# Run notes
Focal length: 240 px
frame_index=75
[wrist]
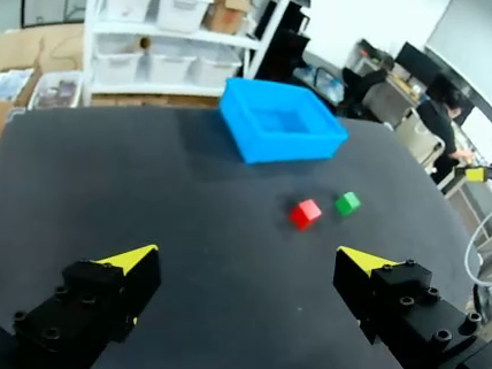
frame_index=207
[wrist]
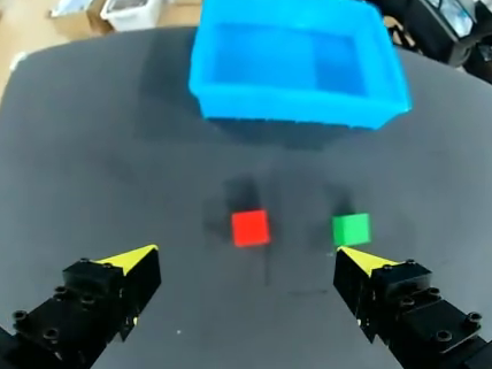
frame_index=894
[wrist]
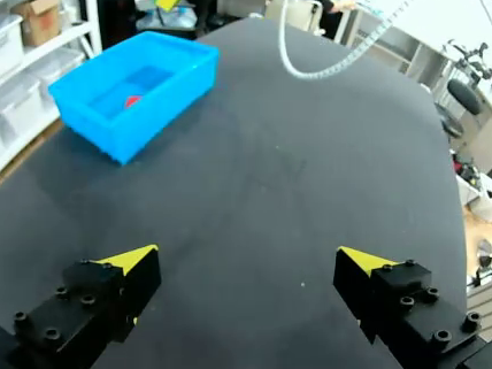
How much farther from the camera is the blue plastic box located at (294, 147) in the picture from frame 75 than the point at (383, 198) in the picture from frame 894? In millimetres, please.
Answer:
118 millimeters
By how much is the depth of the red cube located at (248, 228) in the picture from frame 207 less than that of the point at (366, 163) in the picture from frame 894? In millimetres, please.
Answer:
123 millimeters
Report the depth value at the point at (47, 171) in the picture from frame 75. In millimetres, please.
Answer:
around 246 millimeters
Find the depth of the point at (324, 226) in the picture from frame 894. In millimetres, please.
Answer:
around 271 millimeters
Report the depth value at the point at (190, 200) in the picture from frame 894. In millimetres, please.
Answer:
around 264 millimeters
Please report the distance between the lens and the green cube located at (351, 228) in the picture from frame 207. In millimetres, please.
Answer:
around 227 millimeters
